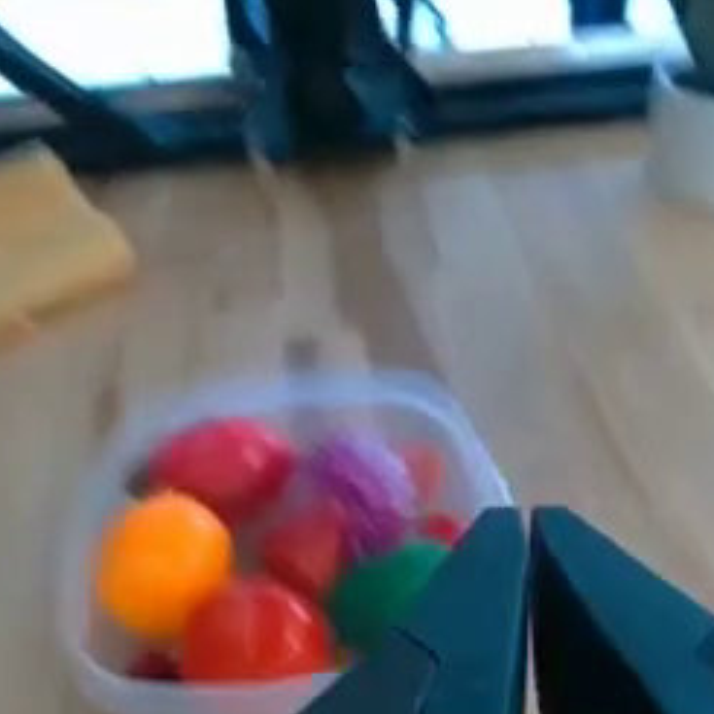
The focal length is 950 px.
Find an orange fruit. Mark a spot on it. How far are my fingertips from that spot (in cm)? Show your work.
Where the fingertips would meet: pixel (529, 548), depth ~ 10.9 cm
Orange fruit: pixel (167, 552), depth ~ 36.2 cm
Forward = object depth - fingertip depth = 36.2 - 10.9 = 25.3 cm
Right of the fingertips ~ -11.3 cm
Down from the fingertips ~ 4.5 cm
Distance = sqrt(forward**2 + right**2 + down**2) = sqrt(25.3**2 + (-11.3)**2 + 4.5**2) = 28.1 cm
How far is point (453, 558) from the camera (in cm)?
9.0
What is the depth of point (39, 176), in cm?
62.0
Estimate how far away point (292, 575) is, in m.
0.364
